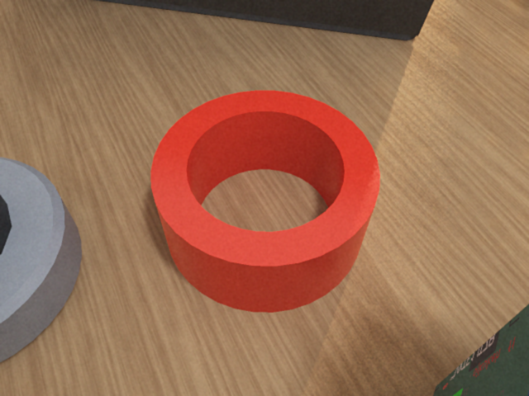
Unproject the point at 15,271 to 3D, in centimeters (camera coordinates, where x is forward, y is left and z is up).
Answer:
(20.4, 10.9, -3.2)

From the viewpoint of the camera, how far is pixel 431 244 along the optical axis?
25.5cm

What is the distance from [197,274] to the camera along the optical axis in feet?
0.719

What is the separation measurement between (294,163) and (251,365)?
0.383ft

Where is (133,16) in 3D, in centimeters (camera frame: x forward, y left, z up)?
(38.3, 10.8, 15.0)

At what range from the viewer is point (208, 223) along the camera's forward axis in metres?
0.204

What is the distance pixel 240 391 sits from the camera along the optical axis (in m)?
0.208

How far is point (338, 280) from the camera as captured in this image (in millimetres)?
235

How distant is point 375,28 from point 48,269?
11.31 inches

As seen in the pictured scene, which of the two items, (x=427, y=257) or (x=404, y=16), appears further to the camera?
(x=404, y=16)

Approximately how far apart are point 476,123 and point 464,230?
0.298 feet

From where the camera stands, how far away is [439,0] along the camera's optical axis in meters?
0.402

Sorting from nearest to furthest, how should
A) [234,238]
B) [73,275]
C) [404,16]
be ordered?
[234,238] → [73,275] → [404,16]

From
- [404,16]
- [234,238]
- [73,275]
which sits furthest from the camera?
[404,16]

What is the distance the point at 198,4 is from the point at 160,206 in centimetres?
22.9

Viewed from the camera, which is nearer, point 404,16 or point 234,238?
point 234,238

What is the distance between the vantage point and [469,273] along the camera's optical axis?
245mm

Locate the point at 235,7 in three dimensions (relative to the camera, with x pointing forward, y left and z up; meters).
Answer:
(0.368, 0.023, 0.151)

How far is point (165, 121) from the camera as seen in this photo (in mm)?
310

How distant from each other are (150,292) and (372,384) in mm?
115

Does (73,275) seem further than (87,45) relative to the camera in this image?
No

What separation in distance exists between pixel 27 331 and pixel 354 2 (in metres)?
0.291

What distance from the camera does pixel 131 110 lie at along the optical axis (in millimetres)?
316
